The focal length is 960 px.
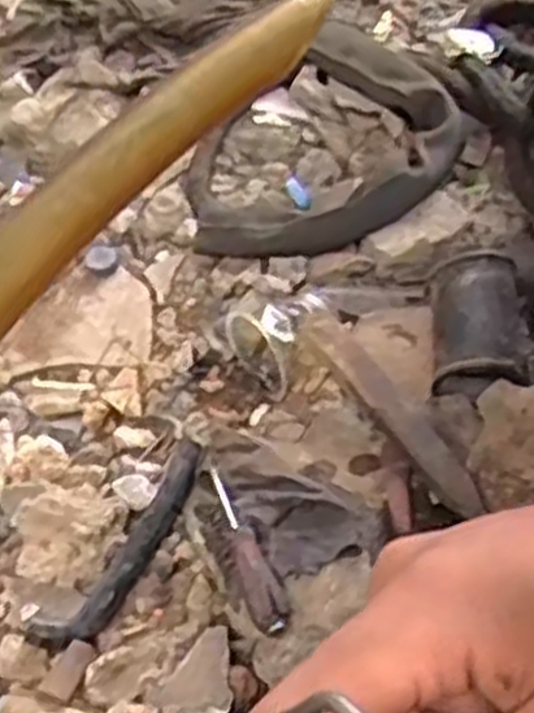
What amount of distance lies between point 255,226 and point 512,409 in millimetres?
333

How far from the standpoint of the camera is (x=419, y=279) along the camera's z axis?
94.8 centimetres

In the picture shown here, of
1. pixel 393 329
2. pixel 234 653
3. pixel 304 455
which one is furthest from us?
pixel 393 329

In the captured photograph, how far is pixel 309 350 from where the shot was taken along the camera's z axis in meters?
0.885

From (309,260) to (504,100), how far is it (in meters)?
0.246

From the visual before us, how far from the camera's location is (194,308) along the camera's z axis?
98.6 cm

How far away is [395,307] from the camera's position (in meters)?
0.946

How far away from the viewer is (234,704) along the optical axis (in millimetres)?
727

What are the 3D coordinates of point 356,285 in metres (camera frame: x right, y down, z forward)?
(0.091, -0.068, 0.973)

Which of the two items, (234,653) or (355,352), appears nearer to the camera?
(234,653)

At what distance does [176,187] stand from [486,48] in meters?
0.365

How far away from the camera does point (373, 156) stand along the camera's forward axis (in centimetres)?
105.5

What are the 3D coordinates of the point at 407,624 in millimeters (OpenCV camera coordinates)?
(28, 55, 189)

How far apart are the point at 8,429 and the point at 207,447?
190 millimetres

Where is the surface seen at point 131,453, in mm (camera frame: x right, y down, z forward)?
(-119, 91, 882)

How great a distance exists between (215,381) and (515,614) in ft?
2.503

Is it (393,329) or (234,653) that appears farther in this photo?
(393,329)

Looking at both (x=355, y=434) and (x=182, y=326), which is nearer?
(x=355, y=434)

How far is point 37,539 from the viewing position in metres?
0.828

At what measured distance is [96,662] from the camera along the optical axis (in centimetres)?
75.8

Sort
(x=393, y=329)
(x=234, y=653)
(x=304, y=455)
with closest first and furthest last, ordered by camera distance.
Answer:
1. (x=234, y=653)
2. (x=304, y=455)
3. (x=393, y=329)

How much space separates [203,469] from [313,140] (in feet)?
1.375

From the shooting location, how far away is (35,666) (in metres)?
0.775
